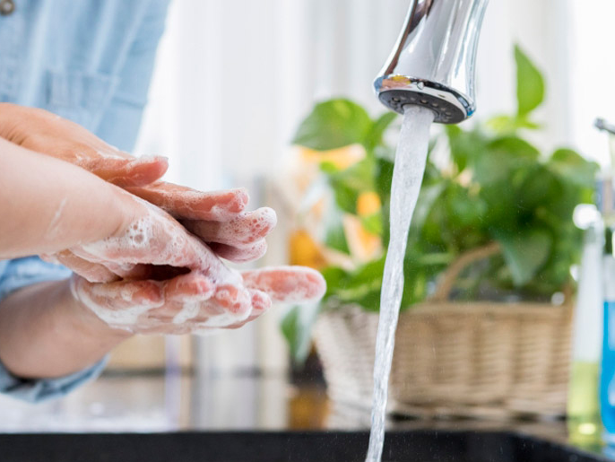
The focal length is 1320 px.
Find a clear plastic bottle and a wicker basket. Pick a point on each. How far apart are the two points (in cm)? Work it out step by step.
Clear plastic bottle: pixel (587, 333), depth ≈ 116.2 cm
Wicker basket: pixel (454, 356), depth ≈ 123.9 cm
Gap across the image ≈ 10.2 cm
Depth gap = 123.9 − 116.2 = 7.7 cm
Straight-line distance = √(gap across the image² + depth gap²) = √(10.2² + 7.7²) = 12.8 cm
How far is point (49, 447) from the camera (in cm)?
114.3
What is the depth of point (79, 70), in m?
1.112
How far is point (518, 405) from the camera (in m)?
1.233
